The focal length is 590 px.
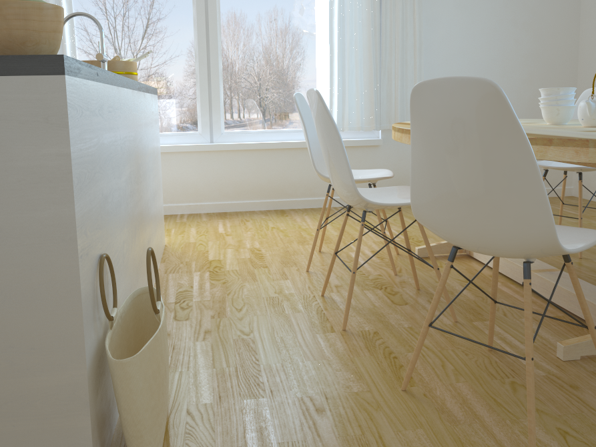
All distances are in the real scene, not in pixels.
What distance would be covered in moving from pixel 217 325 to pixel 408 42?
3151mm

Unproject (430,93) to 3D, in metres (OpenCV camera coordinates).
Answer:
(0.33, -0.32, 1.46)

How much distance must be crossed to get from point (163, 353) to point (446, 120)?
895 mm

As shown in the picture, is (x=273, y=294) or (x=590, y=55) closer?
(x=273, y=294)

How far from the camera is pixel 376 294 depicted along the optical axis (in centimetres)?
264

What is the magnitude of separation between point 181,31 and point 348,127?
1497 millimetres

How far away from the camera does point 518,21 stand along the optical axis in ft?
15.6

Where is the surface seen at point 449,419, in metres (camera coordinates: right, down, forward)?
(0.40, 0.52, 1.62)

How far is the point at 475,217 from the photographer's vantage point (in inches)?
59.2

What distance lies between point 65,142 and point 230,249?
92.8 inches

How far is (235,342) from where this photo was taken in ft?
7.03

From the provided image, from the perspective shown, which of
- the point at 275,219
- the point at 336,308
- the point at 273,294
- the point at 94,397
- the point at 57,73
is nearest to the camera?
the point at 57,73

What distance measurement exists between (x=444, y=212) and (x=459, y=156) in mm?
183

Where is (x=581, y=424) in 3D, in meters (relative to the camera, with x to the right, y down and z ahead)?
(0.74, 0.52, 1.59)

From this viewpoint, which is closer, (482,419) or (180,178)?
(482,419)

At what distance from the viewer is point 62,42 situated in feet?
13.7

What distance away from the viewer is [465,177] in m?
1.47

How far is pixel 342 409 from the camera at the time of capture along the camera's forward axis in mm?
1679

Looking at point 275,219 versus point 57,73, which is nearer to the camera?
point 57,73

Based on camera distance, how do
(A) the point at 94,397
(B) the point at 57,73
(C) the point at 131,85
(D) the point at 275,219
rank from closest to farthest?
(B) the point at 57,73, (A) the point at 94,397, (C) the point at 131,85, (D) the point at 275,219

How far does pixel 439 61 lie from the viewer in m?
4.73

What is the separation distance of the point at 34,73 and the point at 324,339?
1394 millimetres

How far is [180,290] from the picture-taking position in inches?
108
